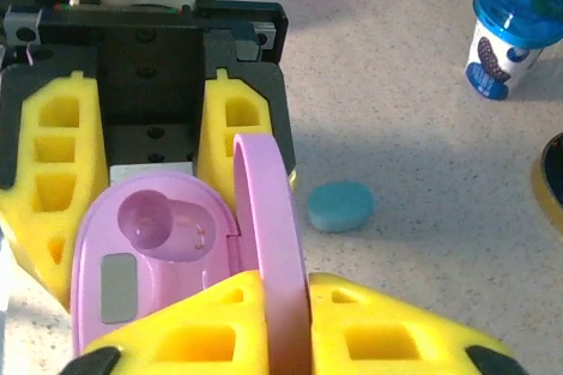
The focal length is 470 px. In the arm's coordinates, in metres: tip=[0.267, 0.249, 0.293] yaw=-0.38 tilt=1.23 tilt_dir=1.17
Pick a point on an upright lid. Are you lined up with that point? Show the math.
Upright lid: at (272, 228)
Going straight down, the gripper lands at: (290, 297)
Error right in the picture ≈ -0.004 m
Error up in the picture ≈ 0.007 m
Picture right, in the arm's axes = (cos(yaw), sin(yaw)) = (cos(-0.38), sin(-0.38)) = (0.929, -0.371)
Picture up, in the arm's axes = (-sin(yaw), cos(yaw)) = (0.371, 0.929)
Move = error right × picture right + error up × picture up = -0.004 × (0.929, -0.371) + 0.007 × (0.371, 0.929) = (-0.001, 0.008) m
Target = tip + move = (0.267, 0.249) + (-0.001, 0.008) = (0.266, 0.257) m
Distance to move = √((-0.001)² + 0.008²) = 0.008 m
Lined up (within 0.02 m)? 0.008 < 0.02, so yes
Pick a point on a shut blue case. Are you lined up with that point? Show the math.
Shut blue case: at (340, 206)
Going straight down, the gripper lands at: (290, 297)
Error right in the picture ≈ 0.057 m
Error up in the picture ≈ 0.193 m
Picture right, in the arm's axes = (cos(yaw), sin(yaw)) = (cos(-0.38), sin(-0.38)) = (0.929, -0.371)
Picture up, in the arm's axes = (-sin(yaw), cos(yaw)) = (0.371, 0.929)
Move = error right × picture right + error up × picture up = 0.057 × (0.929, -0.371) + 0.193 × (0.371, 0.929) = (0.125, 0.158) m
Target = tip + move = (0.267, 0.249) + (0.125, 0.158) = (0.392, 0.407) m
Distance to move = √(0.125² + 0.158²) = 0.201 m
Lined up (within 0.02 m)? 0.201 ≥ 0.02, so no
